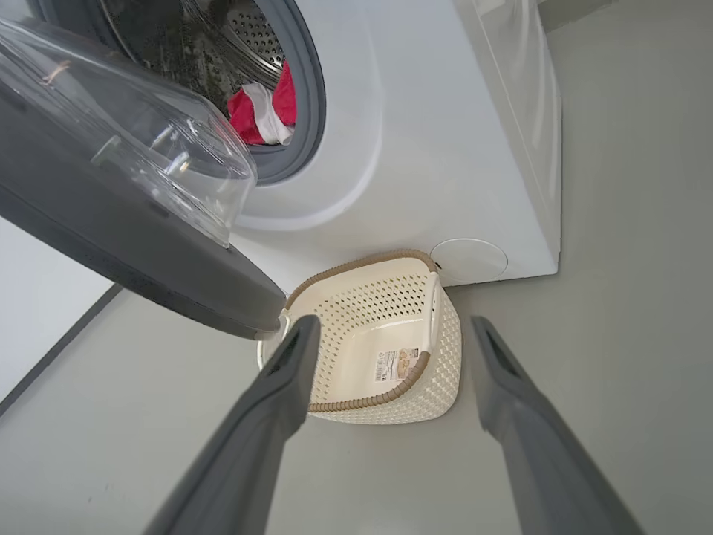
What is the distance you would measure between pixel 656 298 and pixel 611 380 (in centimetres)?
11.4

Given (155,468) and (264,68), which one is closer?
(264,68)

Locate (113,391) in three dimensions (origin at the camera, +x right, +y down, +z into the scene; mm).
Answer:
(-733, 378, 1128)

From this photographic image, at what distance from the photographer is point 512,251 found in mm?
458

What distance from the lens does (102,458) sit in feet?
3.09

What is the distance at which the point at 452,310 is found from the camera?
46.0cm

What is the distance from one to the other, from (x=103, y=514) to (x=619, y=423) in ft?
3.30

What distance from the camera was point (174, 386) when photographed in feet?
3.07

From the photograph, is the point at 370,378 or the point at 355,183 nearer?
the point at 355,183

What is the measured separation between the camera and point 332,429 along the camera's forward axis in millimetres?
577

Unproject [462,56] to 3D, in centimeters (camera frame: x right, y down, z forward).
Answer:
(8.5, -16.9, 28.5)

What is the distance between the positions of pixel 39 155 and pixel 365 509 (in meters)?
0.50

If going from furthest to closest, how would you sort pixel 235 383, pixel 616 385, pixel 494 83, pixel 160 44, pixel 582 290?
pixel 235 383 > pixel 160 44 > pixel 582 290 > pixel 616 385 > pixel 494 83

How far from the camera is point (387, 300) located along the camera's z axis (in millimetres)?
604

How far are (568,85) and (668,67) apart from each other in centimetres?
16.8

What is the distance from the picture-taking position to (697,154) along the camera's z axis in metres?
0.47

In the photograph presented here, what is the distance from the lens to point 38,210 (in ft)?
0.55

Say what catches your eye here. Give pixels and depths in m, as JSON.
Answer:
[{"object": "cream basket", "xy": [382, 341], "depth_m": 0.613}]
